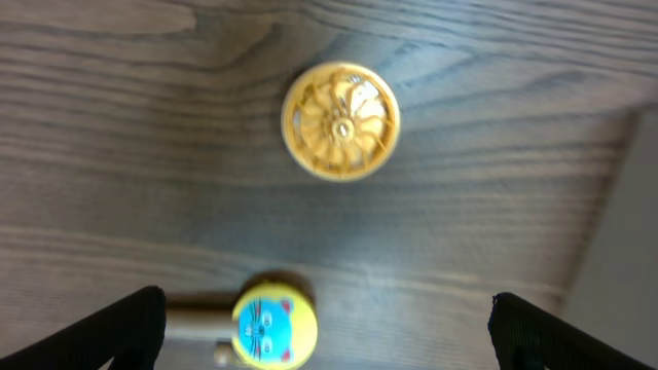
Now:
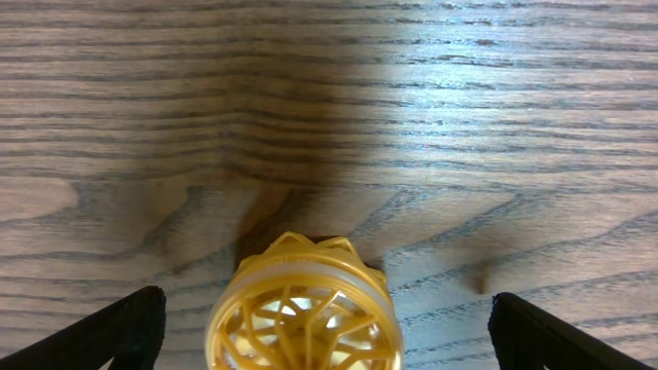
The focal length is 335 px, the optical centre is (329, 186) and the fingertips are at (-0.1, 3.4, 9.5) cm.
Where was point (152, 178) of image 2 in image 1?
[250, 14]
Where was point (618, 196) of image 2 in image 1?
[531, 63]
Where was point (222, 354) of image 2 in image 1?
[293, 116]
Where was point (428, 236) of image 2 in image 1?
[419, 77]
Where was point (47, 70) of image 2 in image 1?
out of view
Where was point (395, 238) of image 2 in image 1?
[399, 76]
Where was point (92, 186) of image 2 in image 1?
[207, 15]
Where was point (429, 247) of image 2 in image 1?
[419, 84]
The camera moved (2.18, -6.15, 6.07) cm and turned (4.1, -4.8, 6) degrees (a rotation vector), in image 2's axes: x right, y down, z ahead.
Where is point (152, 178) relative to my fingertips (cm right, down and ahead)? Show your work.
Match in image 1: (250, 14)
Lens distortion: small
With the camera's turn undone = (250, 14) rotated by (-4.1, 4.8, -6) degrees = (266, 53)
Shift in y = 53 - 178 = -125 px
Pixels from centre = 53 - 186 = -133 px
Depth = (focal length · move down - pixels from centre · move ahead) / shift = (335 · (-6.15) - (-133) · 6.07) / (-125) = (-2060.25 - (-807.31)) / (-125) = -1252.94 / (-125) = 10.0 cm
Right of the camera = (x - centre x) · depth / focal length = (152 - 329) · 10.0 / 335 = -5.3 cm
Down from the camera = (y - centre y) · depth / focal length = (178 - 186) · 10.0 / 335 = -0.2 cm
Offset = (right, down, depth) - fingertips = (-5.3, -0.2, 10.0) - (-0.1, 3.4, 9.5) = (-5.2, -3.6, 0.5) cm
Between the fingers? no
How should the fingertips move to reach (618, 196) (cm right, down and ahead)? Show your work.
Match in image 1: (531, 63)
Lens distortion: small
With the camera's turn undone = (531, 63) rotated by (-4.1, 4.8, -6) degrees = (552, 61)
Shift in y = 61 - 196 = -135 px
Pixels from centre = 61 - 186 = -125 px
Depth = (focal length · move down - pixels from centre · move ahead) / shift = (335 · (-6.15) - (-125) · 6.07) / (-135) = (-2060.25 - (-758.75)) / (-135) = -1301.5 / (-135) = 9.6 cm
Right of the camera = (x - centre x) · depth / focal length = (618 - 329) · 9.6 / 335 = 8.3 cm
Down from the camera = (y - centre y) · depth / focal length = (196 - 186) · 9.6 / 335 = 0.3 cm
Offset = (right, down, depth) - fingertips = (8.3, 0.3, 9.6) - (-0.1, 3.4, 9.5) = (8.4, -3.1, 0.1) cm
Between the fingers? no
